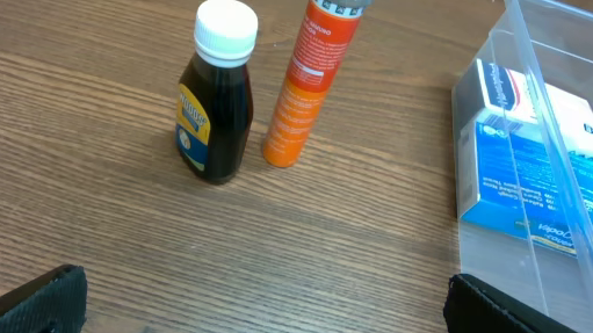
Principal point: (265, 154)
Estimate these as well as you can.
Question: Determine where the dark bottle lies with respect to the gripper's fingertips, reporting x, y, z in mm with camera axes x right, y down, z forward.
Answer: (-25, -62, 103)

